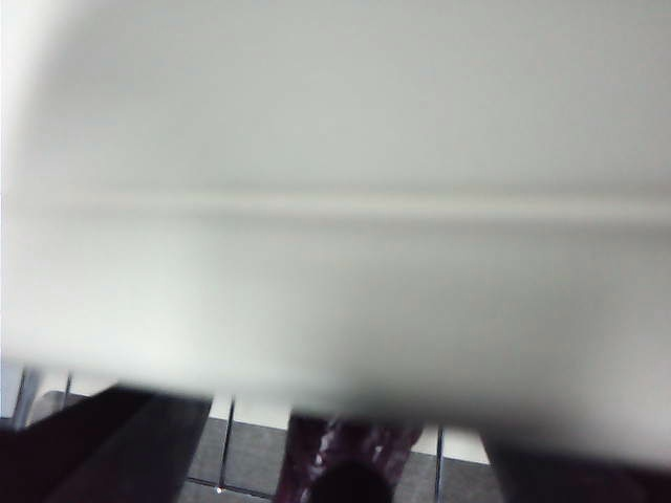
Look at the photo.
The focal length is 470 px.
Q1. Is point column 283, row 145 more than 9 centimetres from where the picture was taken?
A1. yes

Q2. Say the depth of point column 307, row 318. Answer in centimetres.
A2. 17.0 centimetres

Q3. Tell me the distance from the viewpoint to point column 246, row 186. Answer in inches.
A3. 7.4 inches

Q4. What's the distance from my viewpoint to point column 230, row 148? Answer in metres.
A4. 0.194 metres

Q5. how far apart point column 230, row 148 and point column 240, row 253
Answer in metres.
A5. 0.045 metres

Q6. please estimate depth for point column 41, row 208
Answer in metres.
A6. 0.205 metres

